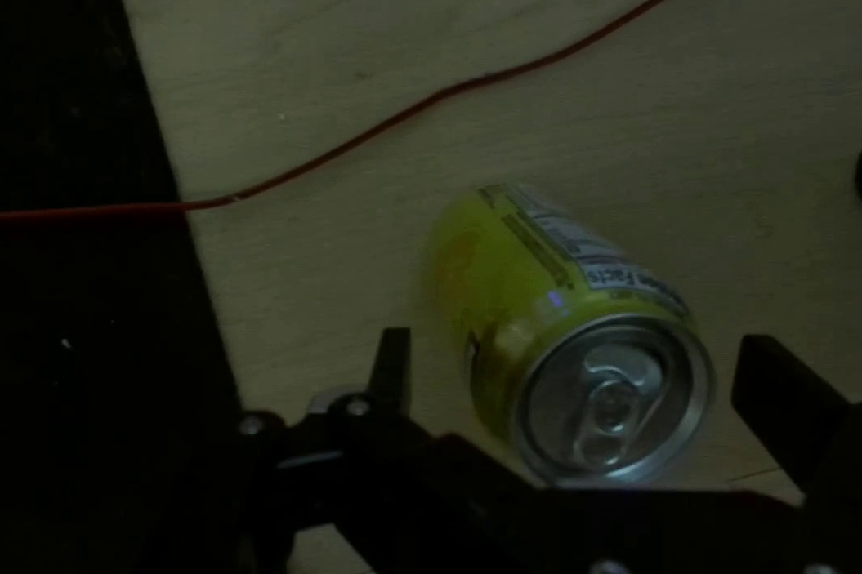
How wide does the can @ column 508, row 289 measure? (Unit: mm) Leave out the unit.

59

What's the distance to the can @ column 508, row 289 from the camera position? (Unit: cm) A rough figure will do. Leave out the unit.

16

